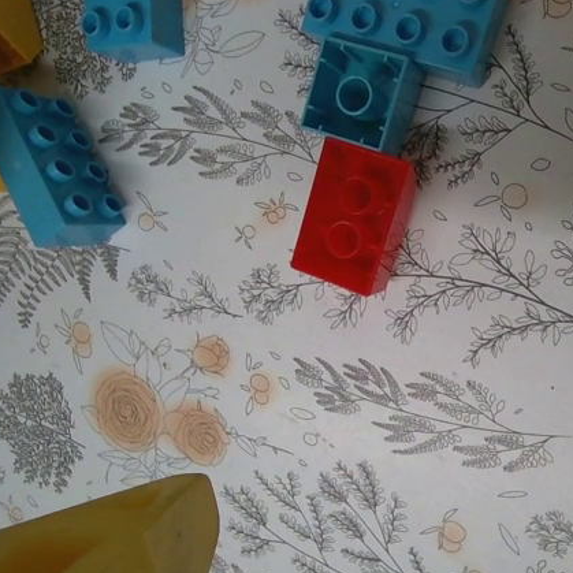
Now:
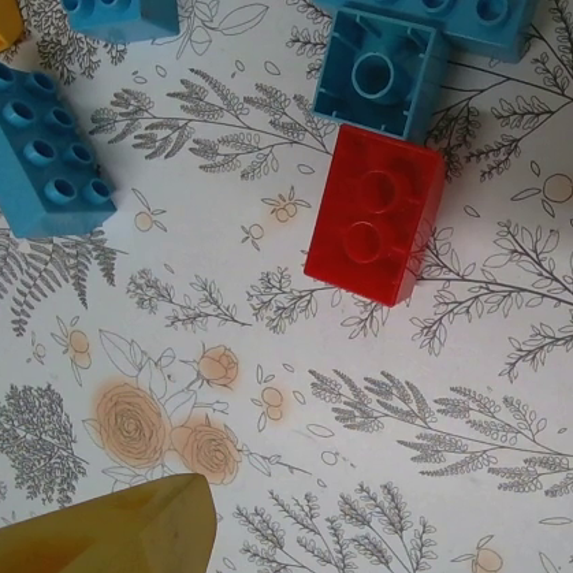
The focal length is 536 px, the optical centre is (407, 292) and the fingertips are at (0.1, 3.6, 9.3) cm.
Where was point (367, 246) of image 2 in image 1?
[347, 244]
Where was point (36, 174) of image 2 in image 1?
[56, 189]
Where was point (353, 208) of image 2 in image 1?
[335, 210]
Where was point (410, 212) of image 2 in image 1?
[385, 214]
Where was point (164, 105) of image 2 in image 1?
[169, 118]
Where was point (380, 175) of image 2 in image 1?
[359, 182]
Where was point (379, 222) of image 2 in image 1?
[357, 222]
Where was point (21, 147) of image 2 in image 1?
[44, 165]
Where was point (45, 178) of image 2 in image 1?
[65, 193]
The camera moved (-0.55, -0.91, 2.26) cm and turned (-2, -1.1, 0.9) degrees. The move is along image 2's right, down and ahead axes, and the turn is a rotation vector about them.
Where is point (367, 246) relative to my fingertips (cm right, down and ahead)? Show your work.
In image 1: (347, 244)
Lens distortion: small
Corrected for the turn = (347, 244) rotated by (2, 1.1, -0.9) degrees = (356, 226)
Disparity in y = 226 - 246 = -20 px
Pixels from centre = 226 - 292 = -66 px
Depth = (focal length * move down - pixels from centre * move ahead) / disparity = (536 * (-0.91) - (-66) * 2.26) / (-20) = (-487.76 - (-149.16)) / (-20) = -338.6 / (-20) = 16.9 cm
Right of the camera = (x - centre x) * depth / focal length = (367 - 407) * 16.9 / 536 = -1.3 cm
Down from the camera = (y - centre y) * depth / focal length = (246 - 292) * 16.9 / 536 = -1.5 cm
From the fingertips = (right, down, depth) - fingertips = (-1.3, -1.5, 16.9) - (0.1, 3.6, 9.3) = (-1.4, -5.1, 7.6) cm
Between the fingers? no
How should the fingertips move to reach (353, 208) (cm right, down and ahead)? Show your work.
In image 1: (335, 210)
Lens distortion: small
Corrected for the turn = (335, 210) rotated by (2, 1.1, -0.9) degrees = (344, 192)
Disparity in y = 192 - 208 = -16 px
Pixels from centre = 192 - 292 = -100 px
Depth = (focal length * move down - pixels from centre * move ahead) / disparity = (536 * (-0.91) - (-100) * 2.26) / (-16) = (-487.76 - (-226)) / (-16) = -261.76 / (-16) = 16.4 cm
Right of the camera = (x - centre x) * depth / focal length = (353 - 407) * 16.4 / 536 = -1.7 cm
Down from the camera = (y - centre y) * depth / focal length = (208 - 292) * 16.4 / 536 = -2.6 cm
From the fingertips = (right, down, depth) - fingertips = (-1.7, -2.6, 16.4) - (0.1, 3.6, 9.3) = (-1.8, -6.2, 7.1) cm
Between the fingers? no
